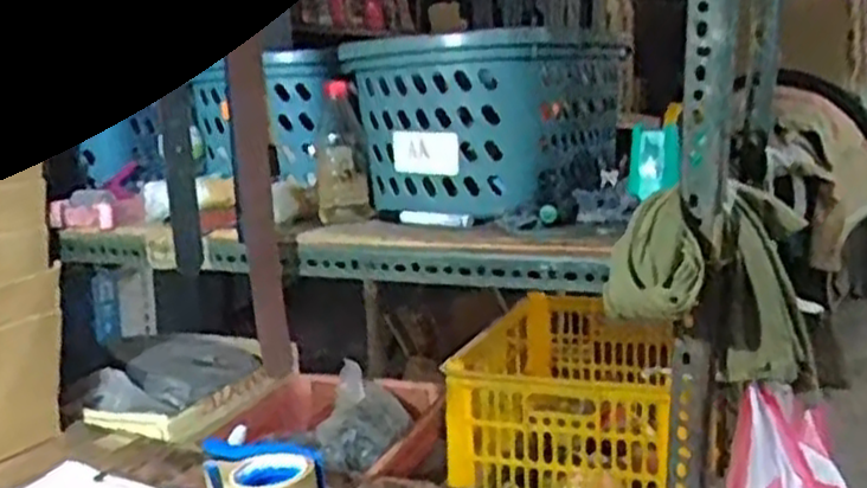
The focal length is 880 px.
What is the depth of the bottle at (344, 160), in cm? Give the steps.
Edge pixels: (334, 79), (347, 222)
Actual size ≈ 17.3 cm
Apparent size = √((347 - 334)² + (222 - 79)²) = 144 px
Distance = focal length · actual size / apparent size = 880 · 17.3 / 144 = 105.7 cm
